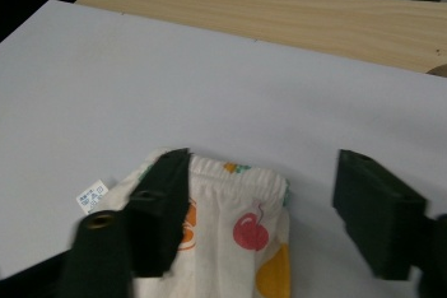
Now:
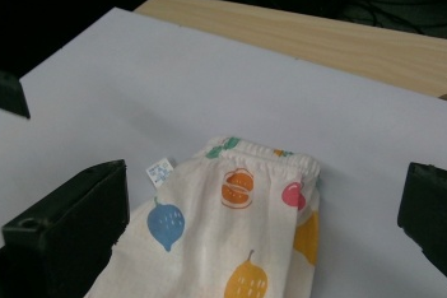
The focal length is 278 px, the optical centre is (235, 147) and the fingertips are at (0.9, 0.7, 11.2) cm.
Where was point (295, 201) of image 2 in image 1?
[251, 240]
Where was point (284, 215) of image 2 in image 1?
[237, 262]
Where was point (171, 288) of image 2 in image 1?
out of view
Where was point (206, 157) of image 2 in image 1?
[140, 180]
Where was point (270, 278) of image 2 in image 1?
out of view
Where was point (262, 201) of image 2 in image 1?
[209, 242]
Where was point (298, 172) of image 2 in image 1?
[255, 196]
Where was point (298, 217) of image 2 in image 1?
[257, 261]
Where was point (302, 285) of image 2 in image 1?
out of view
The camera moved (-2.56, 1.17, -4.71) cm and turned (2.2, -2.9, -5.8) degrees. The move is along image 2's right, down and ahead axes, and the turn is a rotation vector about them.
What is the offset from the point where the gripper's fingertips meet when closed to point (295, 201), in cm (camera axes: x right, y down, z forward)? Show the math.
Same point in image 1: (251, 240)
Lens distortion: small
Corrected for the turn = (251, 240) rotated by (-2.2, 2.9, 5.8) degrees = (255, 254)
Shift in y = 254 - 201 = 53 px
Pixels from centre = 254 - 147 = 107 px
Depth = (focal length * move down - pixels from centre * move ahead) / shift = (278 * 1.17 - 107 * (-4.71)) / 53 = (325.26 - (-503.97)) / 53 = 829.23 / 53 = 15.6 cm
Right of the camera = (x - centre x) * depth / focal length = (295 - 235) * 15.6 / 278 = 3.4 cm
Down from the camera = (y - centre y) * depth / focal length = (201 - 147) * 15.6 / 278 = 3.0 cm
From the fingertips = (right, down, depth) - fingertips = (3.4, 3.0, 15.6) - (0.9, 0.7, 11.2) = (2.5, 2.3, 4.4) cm
Would closing now pinch that exact spot? no
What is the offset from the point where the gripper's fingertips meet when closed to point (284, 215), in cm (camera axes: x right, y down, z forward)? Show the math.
Same point in image 1: (237, 262)
Lens distortion: small
Corrected for the turn = (237, 262) rotated by (-2.2, 2.9, 5.8) degrees = (239, 275)
Shift in y = 275 - 215 = 60 px
Pixels from centre = 275 - 147 = 128 px
Depth = (focal length * move down - pixels from centre * move ahead) / shift = (278 * 1.17 - 128 * (-4.71)) / 60 = (325.26 - (-602.88)) / 60 = 928.14 / 60 = 15.5 cm
Right of the camera = (x - centre x) * depth / focal length = (284 - 235) * 15.5 / 278 = 2.7 cm
Down from the camera = (y - centre y) * depth / focal length = (215 - 147) * 15.5 / 278 = 3.8 cm
From the fingertips = (right, down, depth) - fingertips = (2.7, 3.8, 15.5) - (0.9, 0.7, 11.2) = (1.8, 3.1, 4.3) cm
Would closing now pinch that exact spot? no
